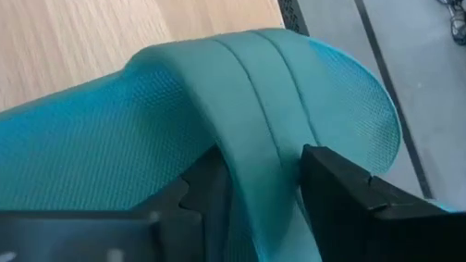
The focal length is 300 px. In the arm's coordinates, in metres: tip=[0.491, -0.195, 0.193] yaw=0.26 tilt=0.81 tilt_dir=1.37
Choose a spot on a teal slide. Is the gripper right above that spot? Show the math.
Teal slide: at (259, 92)
Spot straight below the gripper: (266, 147)
Error right in the image ≈ -0.011 m
Error up in the image ≈ 0.014 m
Image right, in the arm's axes = (cos(yaw), sin(yaw)) = (cos(0.26), sin(0.26)) = (0.966, 0.257)
Image up, in the arm's axes = (-sin(yaw), cos(yaw)) = (-0.257, 0.966)
Move = error right × image right + error up × image up = -0.011 × (0.966, 0.257) + 0.014 × (-0.257, 0.966) = (-0.014, 0.011) m
New position = tip + move = (0.491, -0.195) + (-0.014, 0.011) = (0.477, -0.184) m
Length of the move = √((-0.014)² + 0.011²) = 0.018 m
Lined up (within 0.02 m)? 0.018 < 0.02, so yes
